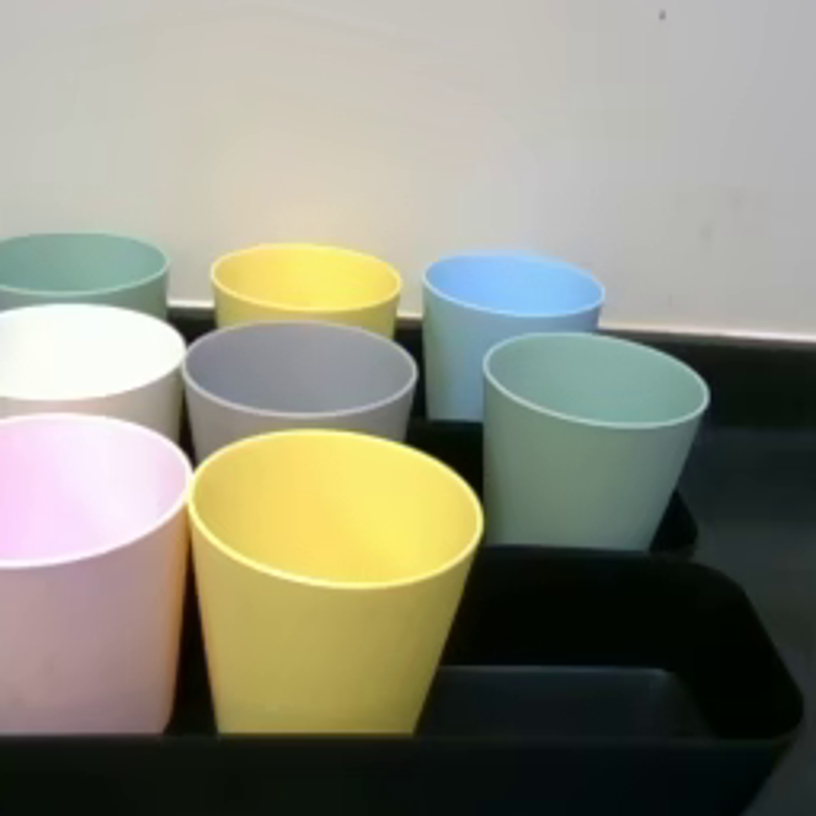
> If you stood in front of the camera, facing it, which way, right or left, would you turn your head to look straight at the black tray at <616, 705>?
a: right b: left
b
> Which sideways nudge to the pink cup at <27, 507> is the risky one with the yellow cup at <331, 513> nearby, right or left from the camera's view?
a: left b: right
b
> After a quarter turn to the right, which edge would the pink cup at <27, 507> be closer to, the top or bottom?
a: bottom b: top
b
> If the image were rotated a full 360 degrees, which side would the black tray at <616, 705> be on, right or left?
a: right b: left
a
